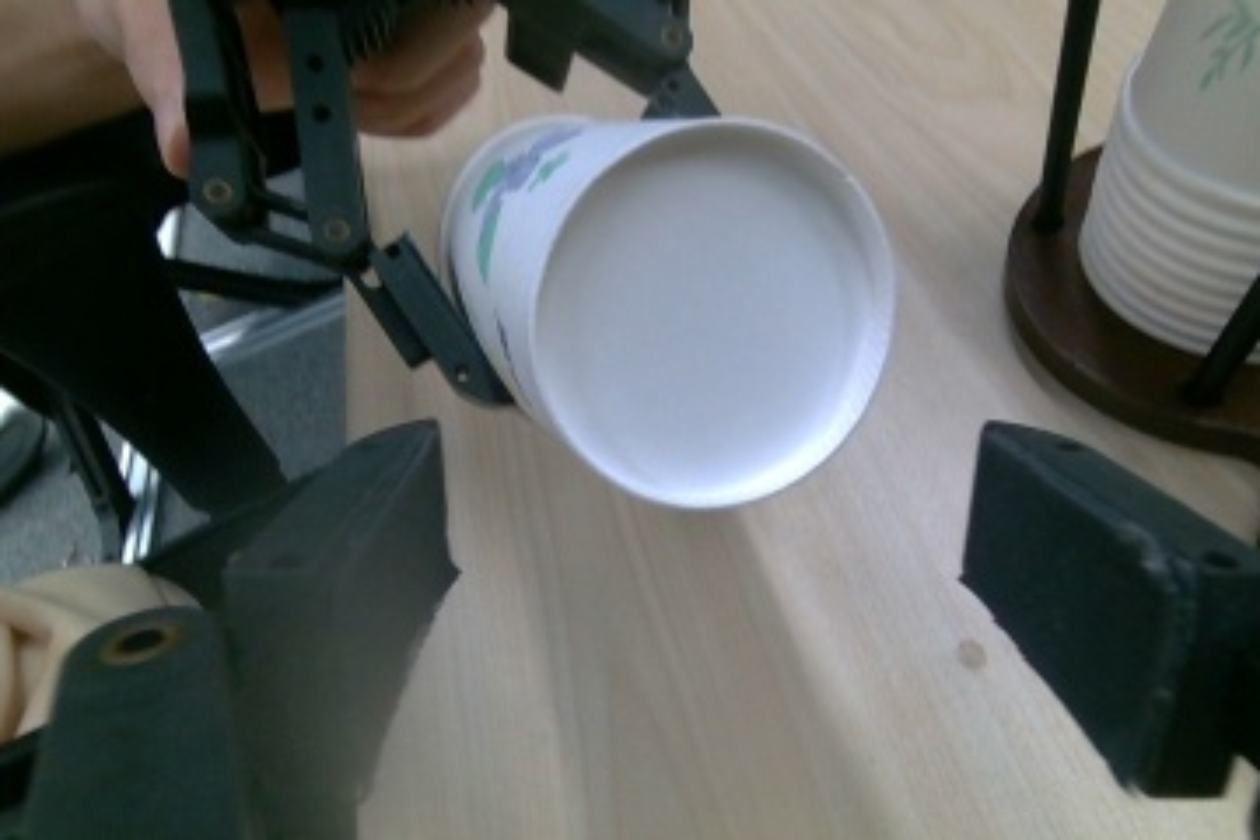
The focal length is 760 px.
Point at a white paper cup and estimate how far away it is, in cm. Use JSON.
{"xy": [663, 246], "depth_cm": 10.1}
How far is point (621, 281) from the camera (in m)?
0.101
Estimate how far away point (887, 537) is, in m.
0.187
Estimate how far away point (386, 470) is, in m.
0.085
